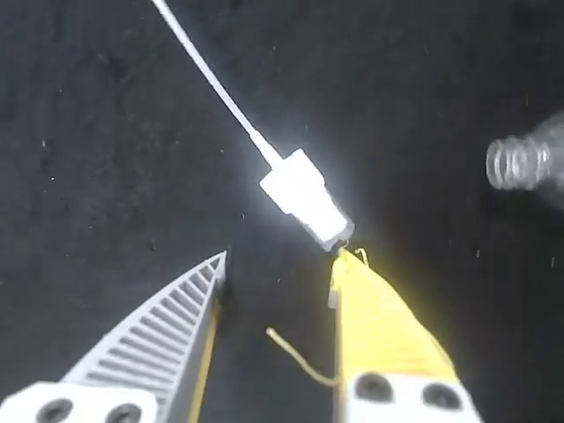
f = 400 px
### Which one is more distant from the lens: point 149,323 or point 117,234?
point 117,234

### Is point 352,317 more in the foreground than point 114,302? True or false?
True.

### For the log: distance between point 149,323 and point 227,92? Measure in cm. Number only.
11.5

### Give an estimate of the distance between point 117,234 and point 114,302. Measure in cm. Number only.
3.5

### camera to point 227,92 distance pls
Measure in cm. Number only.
18.0

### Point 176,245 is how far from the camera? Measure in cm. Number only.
19.3

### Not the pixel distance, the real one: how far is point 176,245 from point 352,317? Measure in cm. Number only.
11.3

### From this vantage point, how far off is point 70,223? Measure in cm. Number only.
19.7

